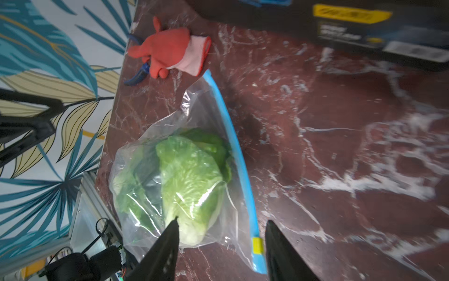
To put a marker next to the red glove on the side nearest the blue zip strip, should it go on the right or left of the red glove in the photo?
Right

Camera's view: is leftward or rightward the way to push the red glove so it ends up touching the blue zip strip?
Rightward

A robot must reject the incorrect claim about distance to the camera. Which does it reject: the red glove is nearer or the blue zip strip is nearer?
The red glove is nearer

If you moved straight from the lens to each object at the same pace, which trip, to the red glove or the blue zip strip, would be slower?
The red glove

